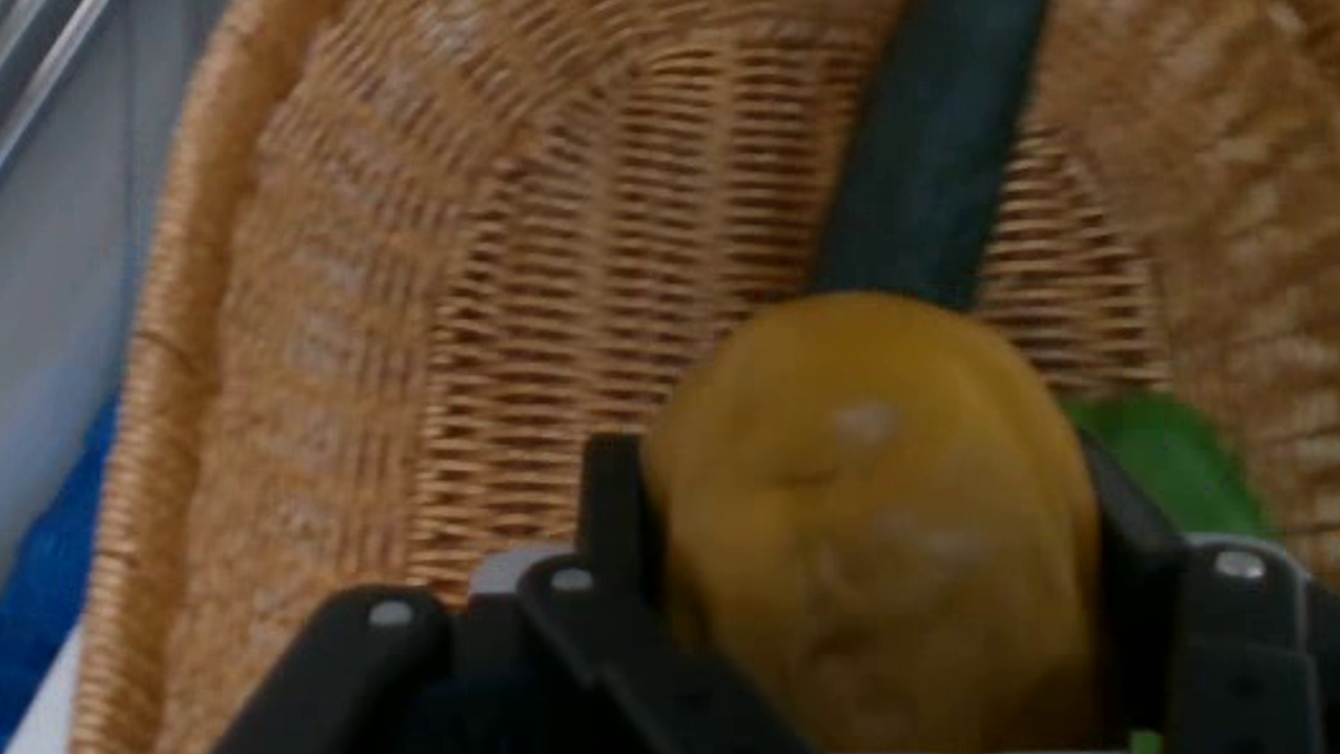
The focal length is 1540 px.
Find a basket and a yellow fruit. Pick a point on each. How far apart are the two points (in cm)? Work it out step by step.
Basket: at (512, 131), depth: about 39.8 cm
Yellow fruit: at (870, 481), depth: about 14.6 cm
Gap in the image plane: about 6.5 cm
Depth gap = 39.8 - 14.6 = 25.2 cm
Total distance = sqrt(gap in the image plane^2 + depth gap^2) = sqrt(6.5^2 + 25.2^2) = 26.0 cm
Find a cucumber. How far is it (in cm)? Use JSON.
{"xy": [934, 141], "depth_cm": 31.5}
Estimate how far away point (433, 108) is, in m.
0.390
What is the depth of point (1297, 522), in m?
0.328
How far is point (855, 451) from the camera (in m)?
0.148
